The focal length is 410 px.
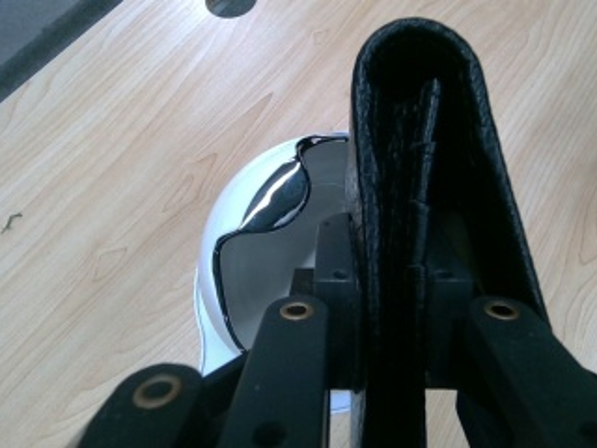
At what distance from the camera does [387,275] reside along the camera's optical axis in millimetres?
82

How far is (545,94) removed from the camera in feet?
1.048

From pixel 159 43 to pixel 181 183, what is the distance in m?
0.144

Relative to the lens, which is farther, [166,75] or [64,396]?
[166,75]

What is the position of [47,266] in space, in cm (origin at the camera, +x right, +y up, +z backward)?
(-18.4, -3.1, -31.4)

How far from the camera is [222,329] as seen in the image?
0.189 metres

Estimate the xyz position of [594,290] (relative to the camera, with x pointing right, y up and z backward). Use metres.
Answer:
(0.206, -0.046, -0.264)

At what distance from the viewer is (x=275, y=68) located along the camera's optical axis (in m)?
0.354

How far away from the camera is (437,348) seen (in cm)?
7.7

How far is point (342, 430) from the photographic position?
25.2 centimetres

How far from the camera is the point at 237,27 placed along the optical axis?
37.3 centimetres

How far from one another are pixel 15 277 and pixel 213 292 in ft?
0.693

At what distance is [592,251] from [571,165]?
6.9 cm

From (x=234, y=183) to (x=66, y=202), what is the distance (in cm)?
19.9

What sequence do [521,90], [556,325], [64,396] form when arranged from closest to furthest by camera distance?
[556,325]
[64,396]
[521,90]

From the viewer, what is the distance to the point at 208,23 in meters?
0.377

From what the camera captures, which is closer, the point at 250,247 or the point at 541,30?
the point at 250,247

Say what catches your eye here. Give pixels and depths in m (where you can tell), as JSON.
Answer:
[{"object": "wallet", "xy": [428, 168]}, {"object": "white bowl", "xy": [250, 243], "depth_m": 0.185}]
